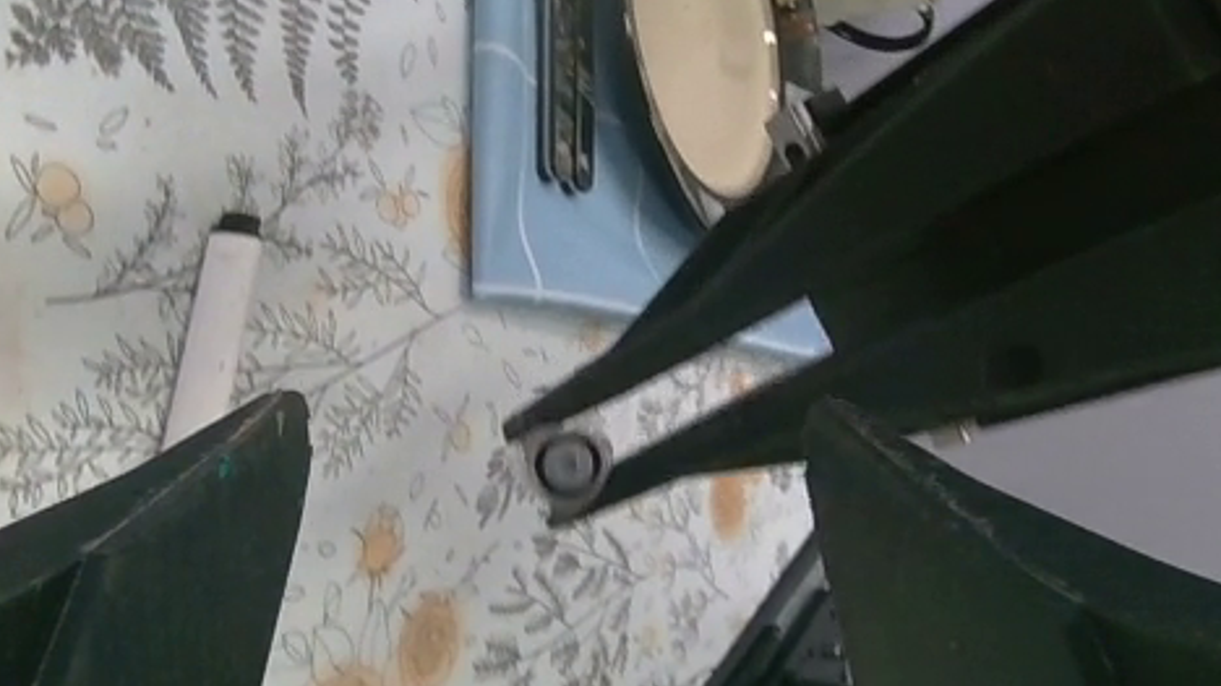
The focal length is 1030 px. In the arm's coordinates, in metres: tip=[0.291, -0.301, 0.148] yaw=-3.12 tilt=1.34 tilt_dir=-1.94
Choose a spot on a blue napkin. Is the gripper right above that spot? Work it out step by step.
Blue napkin: pixel (603, 249)
Spot straight below the gripper: (47, 457)
Error right in the picture ≈ 0.206 m
Error up in the picture ≈ 0.096 m
Picture right, in the arm's axes = (cos(yaw), sin(yaw)) = (cos(-3.12), sin(-3.12)) = (-1.000, -0.022)
Picture up, in the arm's axes = (-sin(yaw), cos(yaw)) = (0.022, -1.000)
Move = error right × picture right + error up × picture up = 0.206 × (-1.000, -0.022) + 0.096 × (0.022, -1.000) = (-0.204, -0.101) m
New position = tip + move = (0.291, -0.301) + (-0.204, -0.101) = (0.087, -0.402) m
Length of the move = √((-0.204)² + (-0.101)²) = 0.228 m
Lined up (within 0.02 m)? 0.228 ≥ 0.02, so no
